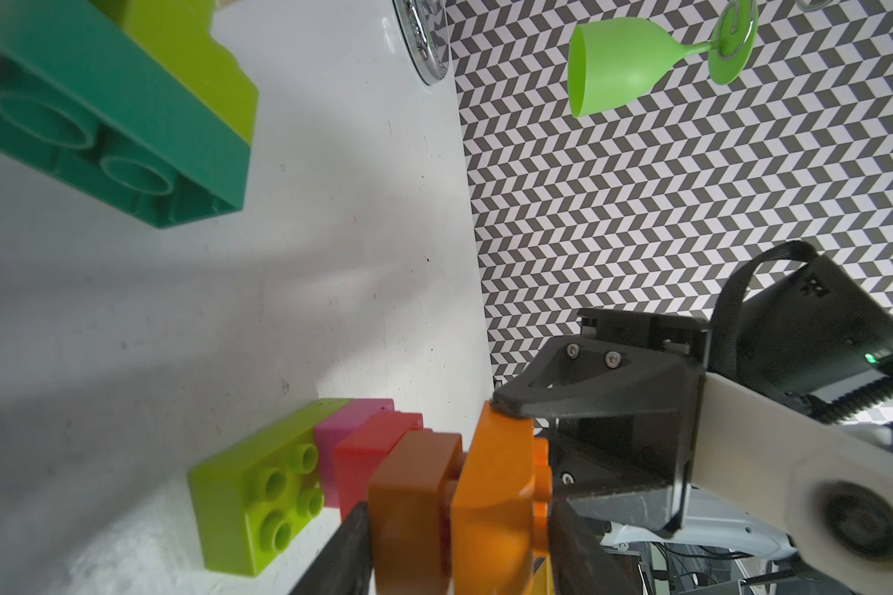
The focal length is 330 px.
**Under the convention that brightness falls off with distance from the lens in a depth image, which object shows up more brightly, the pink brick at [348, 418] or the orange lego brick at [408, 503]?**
The orange lego brick.

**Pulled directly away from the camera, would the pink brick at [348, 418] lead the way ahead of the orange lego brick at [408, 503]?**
Yes.

